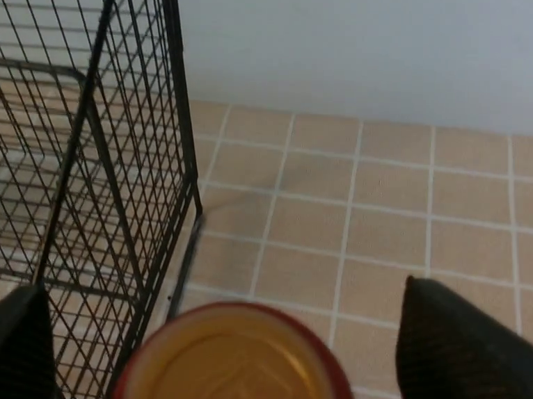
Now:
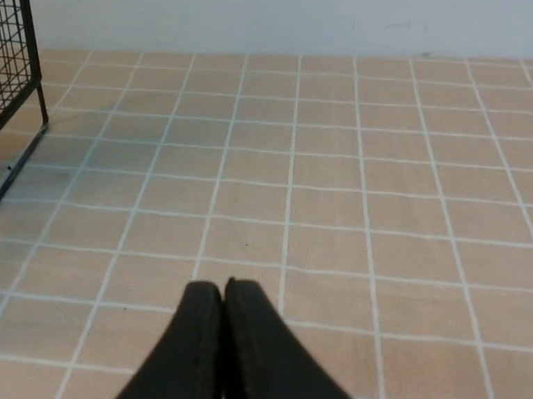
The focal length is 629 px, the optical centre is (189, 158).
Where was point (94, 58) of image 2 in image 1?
[246, 88]
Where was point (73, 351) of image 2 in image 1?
out of view
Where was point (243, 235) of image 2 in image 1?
out of view
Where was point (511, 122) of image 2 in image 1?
out of view
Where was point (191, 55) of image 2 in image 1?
[368, 87]
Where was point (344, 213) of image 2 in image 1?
out of view
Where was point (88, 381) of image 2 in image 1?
out of view
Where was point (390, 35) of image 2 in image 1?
out of view
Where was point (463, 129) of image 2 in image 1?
out of view
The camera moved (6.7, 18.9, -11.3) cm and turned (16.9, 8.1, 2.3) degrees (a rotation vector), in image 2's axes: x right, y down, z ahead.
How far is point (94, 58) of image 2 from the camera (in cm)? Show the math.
Same point in image 1: (246, 88)
Lens distortion: small
Corrected for the turn = (246, 88) rotated by (-16.9, -8.1, -2.3) degrees = (157, 275)
Disparity in y = 275 - 58 = 217 px
Pixels from centre = 275 - 158 = 117 px
Depth = (focal length · move down - pixels from centre · move ahead) / disparity = (629 · 18.9 - 117 · (-11.3)) / 217 = (11888.1 - (-1322.1)) / 217 = 13210.2 / 217 = 60.9 cm
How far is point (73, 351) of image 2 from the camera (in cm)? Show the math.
Same point in image 1: out of view, so can't triangulate
Depth by eye ≈ 33.1 cm
